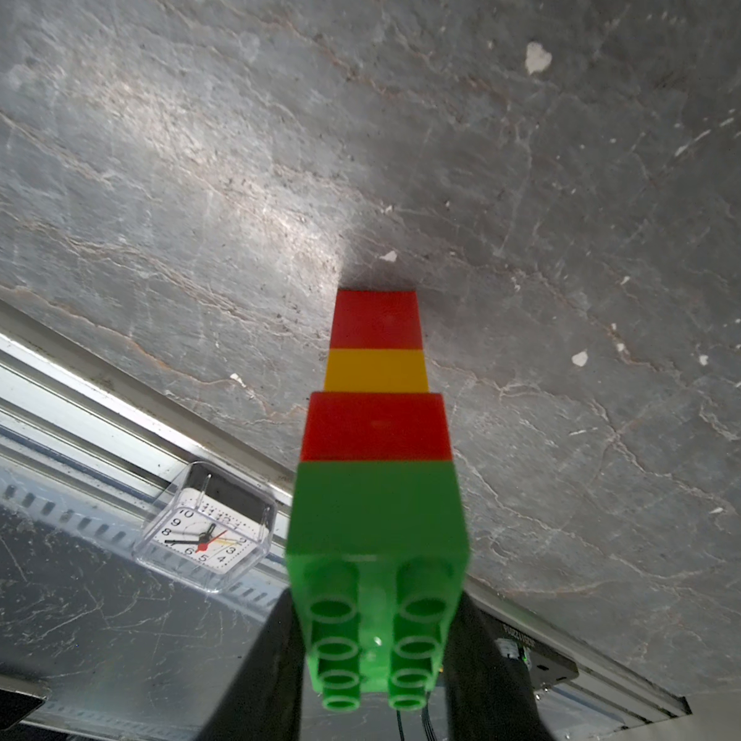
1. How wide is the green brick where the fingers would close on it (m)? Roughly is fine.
0.03 meters
